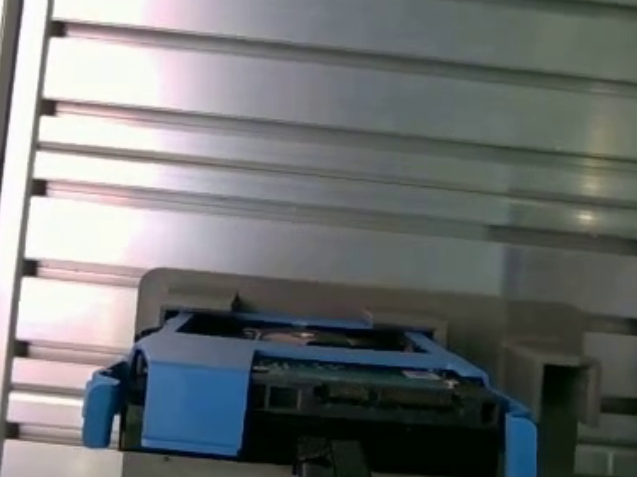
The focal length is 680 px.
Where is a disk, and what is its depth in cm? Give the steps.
Location: (310, 397)
Opposite edges: (91, 374), (528, 411)
Size in pixels = sqrt((528 - 91)^2 + (411 - 374)^2) = 439 px
Actual size: about 11.5 cm
Distance from the camera = focal length * actual size / size in pixels = 680 * 11.5 / 439 = 17.8 cm
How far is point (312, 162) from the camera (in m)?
0.335
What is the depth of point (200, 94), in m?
0.335
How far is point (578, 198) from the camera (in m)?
0.337
